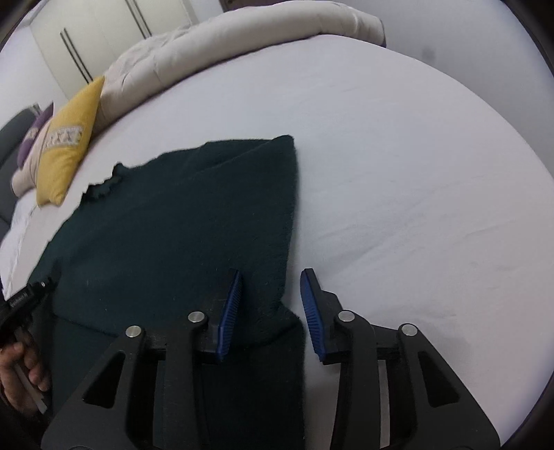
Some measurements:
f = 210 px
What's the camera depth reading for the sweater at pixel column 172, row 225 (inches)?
Approx. 6.5 in.
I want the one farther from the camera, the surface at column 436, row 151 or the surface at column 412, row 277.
The surface at column 436, row 151.
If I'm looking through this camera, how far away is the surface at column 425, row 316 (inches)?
Approx. 3.7 in.
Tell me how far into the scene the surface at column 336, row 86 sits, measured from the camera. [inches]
Approx. 9.0 in.
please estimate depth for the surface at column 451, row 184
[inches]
Approx. 4.9 in.
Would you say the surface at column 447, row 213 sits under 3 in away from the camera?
No.
